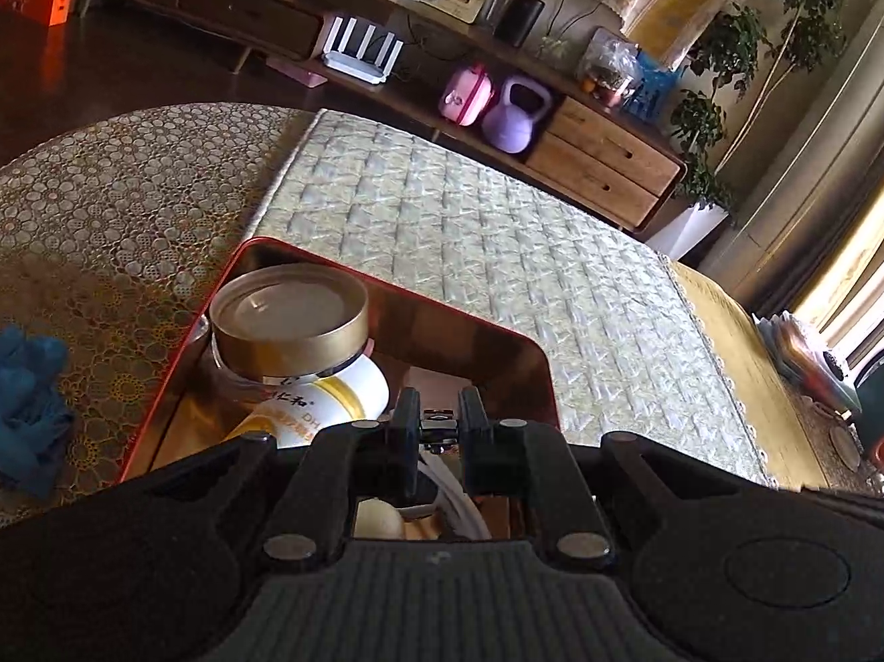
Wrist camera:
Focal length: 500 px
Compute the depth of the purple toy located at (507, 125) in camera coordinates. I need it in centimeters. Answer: 162.1cm.
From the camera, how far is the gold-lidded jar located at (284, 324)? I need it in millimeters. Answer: Maybe 207mm.
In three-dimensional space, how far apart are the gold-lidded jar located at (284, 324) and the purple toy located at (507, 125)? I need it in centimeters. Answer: The distance is about 154.2cm.
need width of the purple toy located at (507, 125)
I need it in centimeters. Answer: Probably around 14.5cm.
